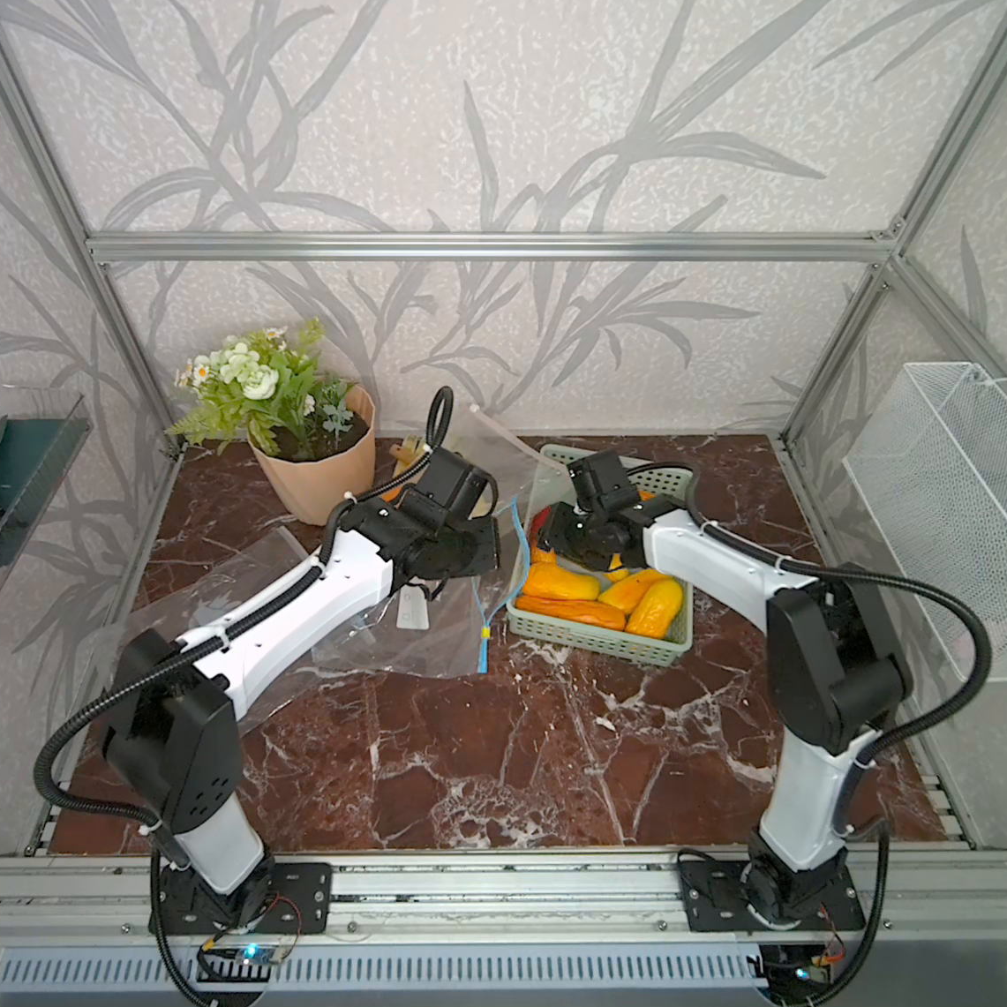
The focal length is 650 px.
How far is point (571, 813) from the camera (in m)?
0.813
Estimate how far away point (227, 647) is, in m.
0.471
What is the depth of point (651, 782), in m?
0.836
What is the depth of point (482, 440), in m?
1.140
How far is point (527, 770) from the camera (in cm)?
84.6
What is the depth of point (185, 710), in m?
0.432
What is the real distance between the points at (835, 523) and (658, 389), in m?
0.390
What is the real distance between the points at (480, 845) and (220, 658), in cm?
49.2
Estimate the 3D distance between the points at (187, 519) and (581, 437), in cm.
72.5
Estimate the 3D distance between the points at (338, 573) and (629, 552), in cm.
34.0
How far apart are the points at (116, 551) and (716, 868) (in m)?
0.997
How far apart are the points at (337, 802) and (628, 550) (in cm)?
48.5
